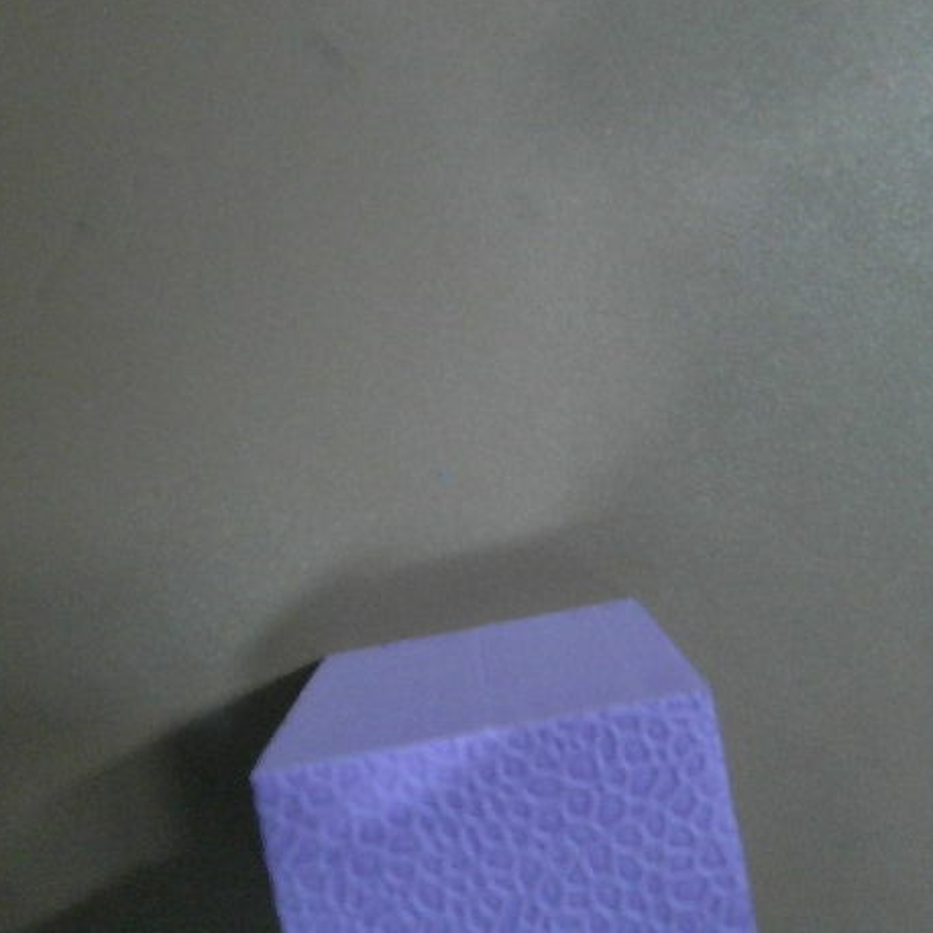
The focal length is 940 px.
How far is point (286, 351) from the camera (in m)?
0.179
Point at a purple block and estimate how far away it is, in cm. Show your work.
Position in the image: (518, 775)
Endpoints: (264, 840), (722, 759)
Apparent span = sqrt((722 - 264)^2 + (840 - 759)^2) = 465 px
Physical span ≈ 6.0 cm
Distance = focal length * physical span / apparent span = 940 * 6.0 / 465 = 12.1 cm
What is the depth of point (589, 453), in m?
0.180
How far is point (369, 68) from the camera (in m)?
0.177
